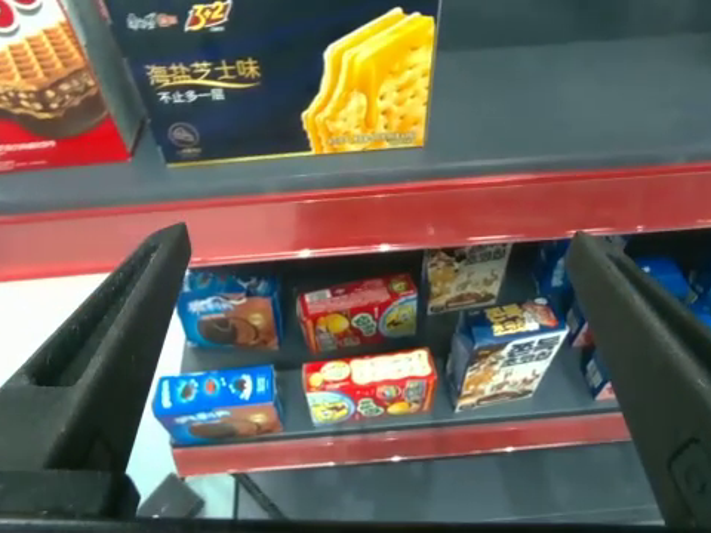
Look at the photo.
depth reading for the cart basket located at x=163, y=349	Not visible.
camera depth of the dark blue cracker box located at x=282, y=74	26 centimetres.
pixel of the red wafer box	x=12, y=74
